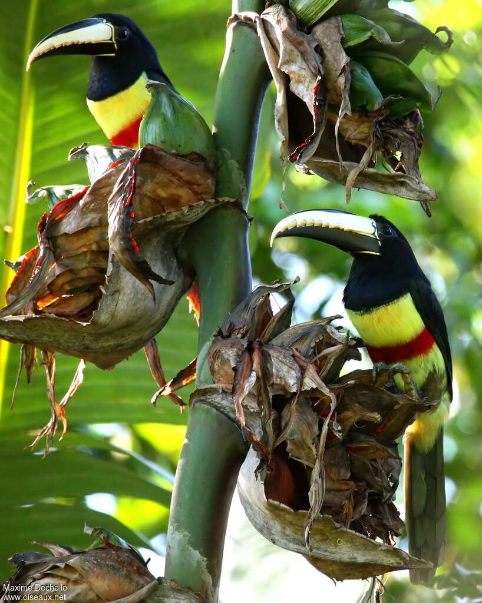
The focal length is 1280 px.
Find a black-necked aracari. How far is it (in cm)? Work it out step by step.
Position in the image: (392, 342)
Endpoints: (356, 215), (440, 562)
Apparent span = sqrt((440 - 356)**2 + (562 - 215)**2) = 357 px
Actual span ~ 36.0 cm
Distance = focal length * actual span / apparent span = 1280 * 36.0 / 357 = 129.1 cm
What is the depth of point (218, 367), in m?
0.825
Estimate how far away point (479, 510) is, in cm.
169.4
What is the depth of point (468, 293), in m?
1.760
